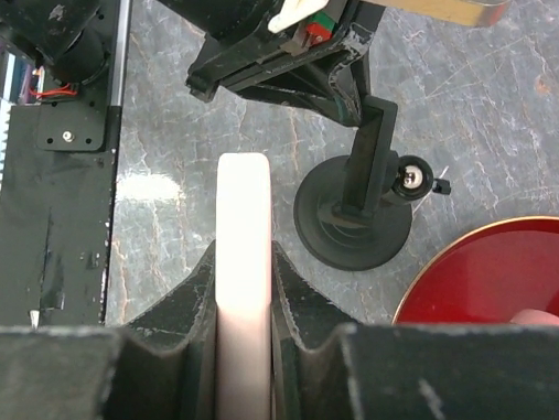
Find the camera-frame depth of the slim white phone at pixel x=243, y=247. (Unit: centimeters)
From the viewpoint of this photo, the slim white phone at pixel x=243, y=247 is 9.6 centimeters away.
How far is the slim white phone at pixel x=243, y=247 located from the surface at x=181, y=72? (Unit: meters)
The distance of the slim white phone at pixel x=243, y=247 from the surface at x=181, y=72 is about 0.395 meters.
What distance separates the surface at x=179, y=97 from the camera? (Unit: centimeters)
In this image, the depth of the surface at x=179, y=97 is roughly 44.2 centimeters.
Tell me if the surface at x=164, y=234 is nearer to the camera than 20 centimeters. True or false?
False.
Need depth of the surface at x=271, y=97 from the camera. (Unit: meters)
The surface at x=271, y=97 is at a depth of 0.232 meters.
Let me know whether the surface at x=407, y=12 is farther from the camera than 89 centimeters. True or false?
False.
